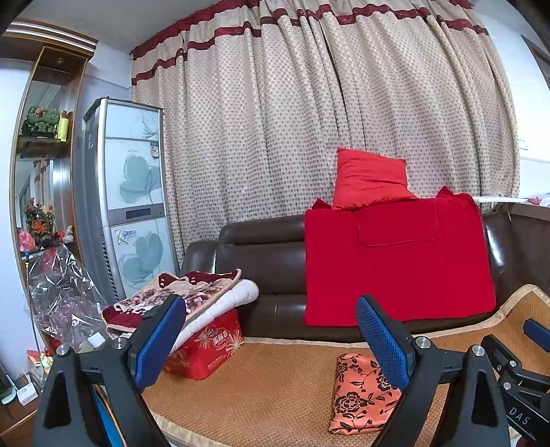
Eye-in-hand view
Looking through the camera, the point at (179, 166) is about 1379 millimetres away.
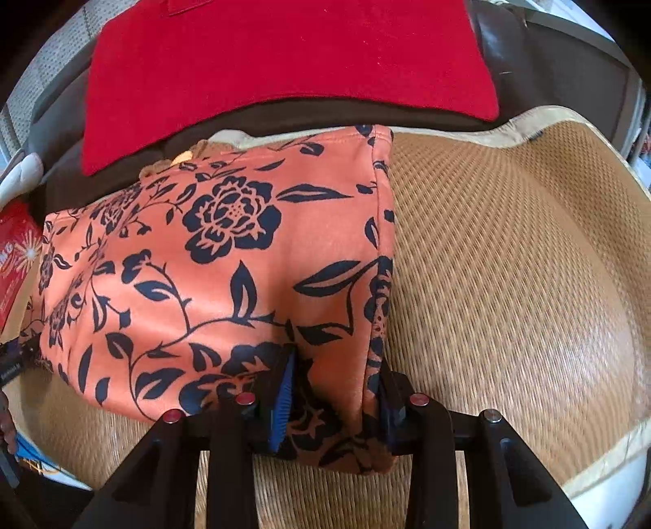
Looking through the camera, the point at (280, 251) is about 131 millimetres away.
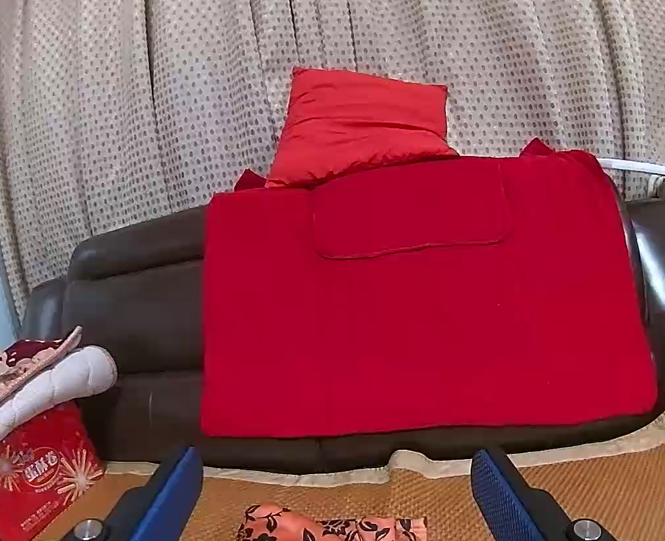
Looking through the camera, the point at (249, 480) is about 628 millimetres away.
